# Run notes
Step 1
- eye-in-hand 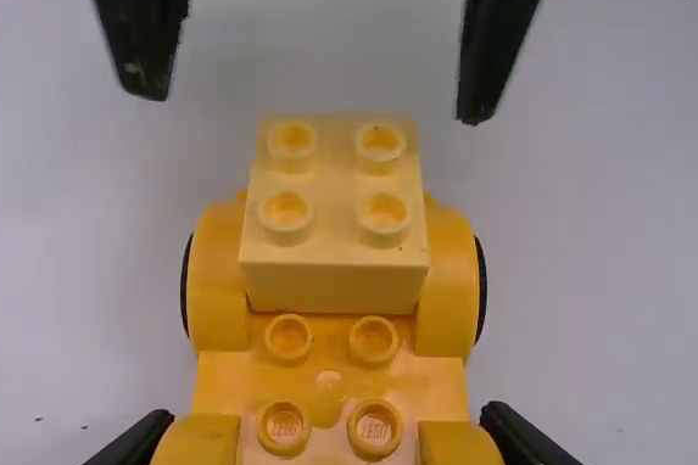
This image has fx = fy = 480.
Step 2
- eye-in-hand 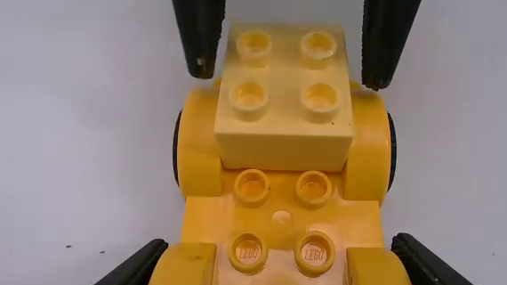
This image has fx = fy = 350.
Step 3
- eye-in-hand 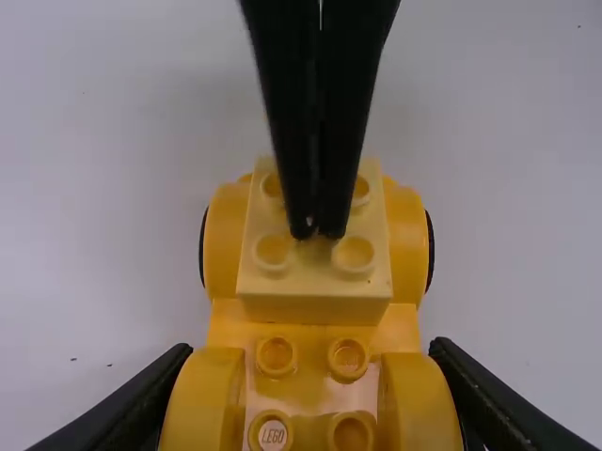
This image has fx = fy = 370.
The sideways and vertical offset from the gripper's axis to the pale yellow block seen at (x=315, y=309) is 1 mm right and 22 mm up.
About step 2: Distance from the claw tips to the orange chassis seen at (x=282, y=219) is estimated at 13 mm.
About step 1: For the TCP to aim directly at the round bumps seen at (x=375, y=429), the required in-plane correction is 9 mm right and 8 mm up.
